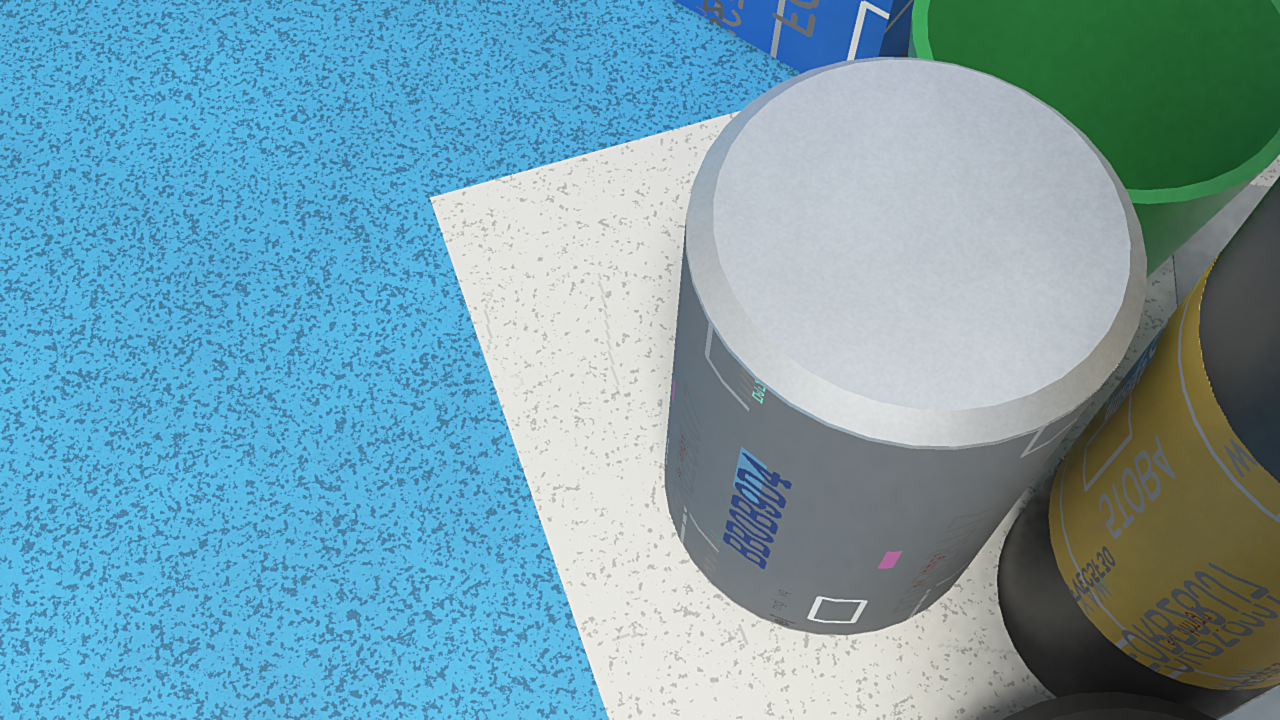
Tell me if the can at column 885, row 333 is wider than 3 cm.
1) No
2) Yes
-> 2
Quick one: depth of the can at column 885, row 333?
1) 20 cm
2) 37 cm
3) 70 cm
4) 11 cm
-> 1
